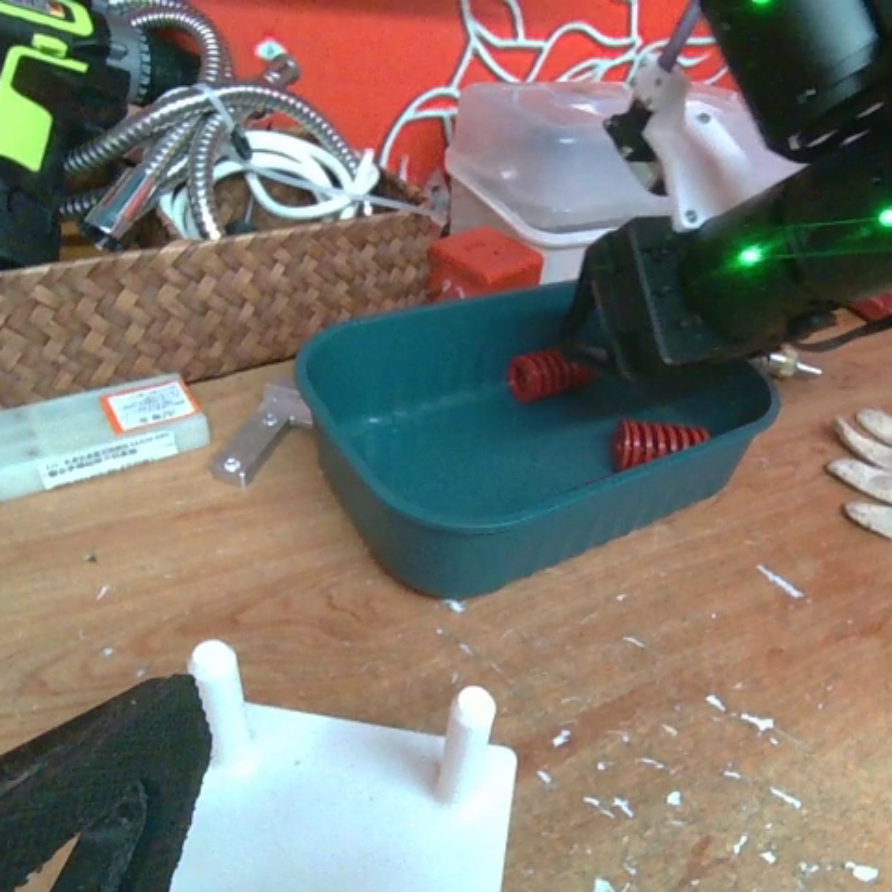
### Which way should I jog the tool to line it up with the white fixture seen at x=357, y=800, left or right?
Left.

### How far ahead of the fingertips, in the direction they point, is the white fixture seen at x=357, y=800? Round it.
4 inches.

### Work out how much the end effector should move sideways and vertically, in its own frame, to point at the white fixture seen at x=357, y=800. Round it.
Left 3 inches / down 6 inches.

